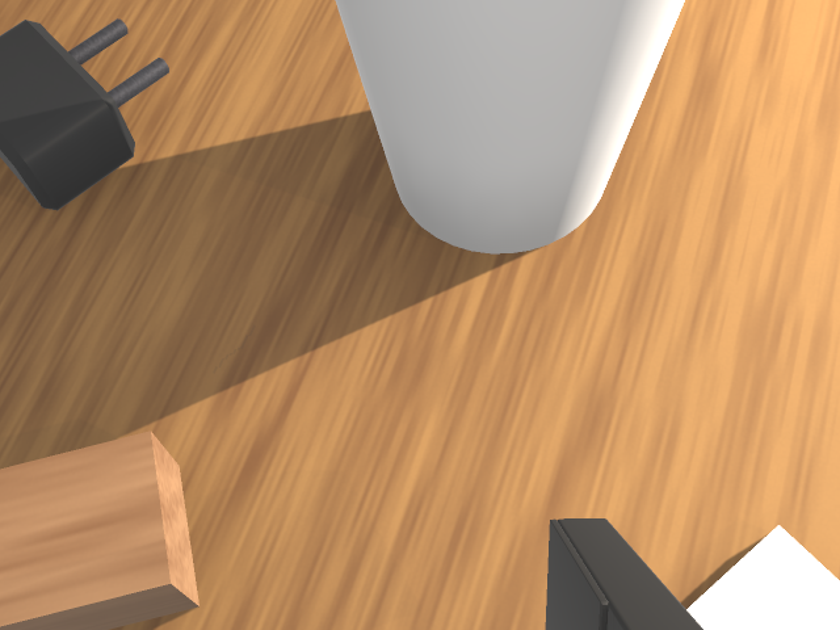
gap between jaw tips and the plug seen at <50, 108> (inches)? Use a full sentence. The plug seen at <50, 108> lies roughly 5.1 inches from the fingertips.
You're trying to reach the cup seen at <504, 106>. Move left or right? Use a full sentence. To line up with the cup seen at <504, 106>, the gripper must shift right.
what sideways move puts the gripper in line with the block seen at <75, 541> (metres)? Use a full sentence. The TCP must translate sideways to align with the block seen at <75, 541>, by 0.034 metres left.
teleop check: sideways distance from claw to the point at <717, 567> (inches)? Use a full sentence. Measured sideways from the fingers, the position of the point at <717, 567> is 3.3 inches right.
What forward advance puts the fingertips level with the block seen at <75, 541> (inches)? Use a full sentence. The fingertips would draw level with the block seen at <75, 541> after a forward move of 1.1 inches.
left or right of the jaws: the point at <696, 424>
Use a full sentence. For alignment with the point at <696, 424>, the direction of travel is right.
